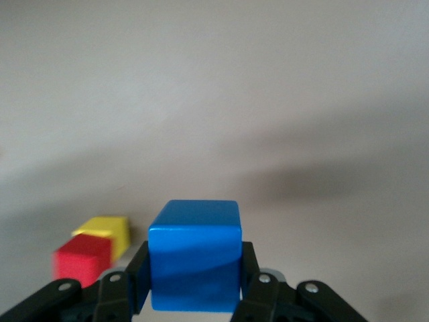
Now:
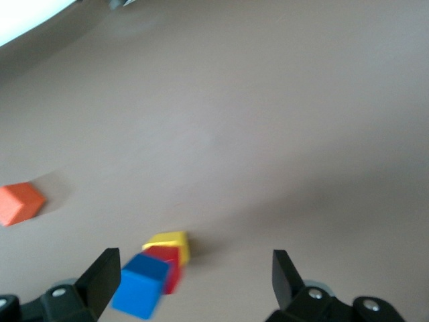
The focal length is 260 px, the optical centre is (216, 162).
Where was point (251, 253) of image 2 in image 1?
hidden
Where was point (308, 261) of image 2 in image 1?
[260, 264]
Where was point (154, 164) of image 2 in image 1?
[98, 136]
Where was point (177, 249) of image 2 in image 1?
[112, 240]
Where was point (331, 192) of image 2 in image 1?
[297, 195]
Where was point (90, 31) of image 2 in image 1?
out of view
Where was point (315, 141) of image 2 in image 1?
[288, 135]
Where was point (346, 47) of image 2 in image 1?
[346, 23]
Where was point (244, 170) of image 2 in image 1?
[203, 158]
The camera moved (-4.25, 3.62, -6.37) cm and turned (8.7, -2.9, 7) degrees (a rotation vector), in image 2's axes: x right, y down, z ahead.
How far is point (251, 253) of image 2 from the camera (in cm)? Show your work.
In image 1: hidden, so can't triangulate
Depth ≈ 41.9 cm
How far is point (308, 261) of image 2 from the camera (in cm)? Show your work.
In image 1: (260, 264)
Lens distortion: small
Corrected for the turn = (260, 264) rotated by (-8.7, 2.9, -7) degrees = (293, 307)
Parallax in y = 307 - 261 = 46 px
Pixels from centre = 307 - 162 = 145 px
Depth = (focal length × move down - pixels from centre × move ahead) / parallax = (260 × 3.62 - 145 × (-6.37)) / 46 = (941.2 - (-923.65)) / 46 = 1864.85 / 46 = 40.5 cm
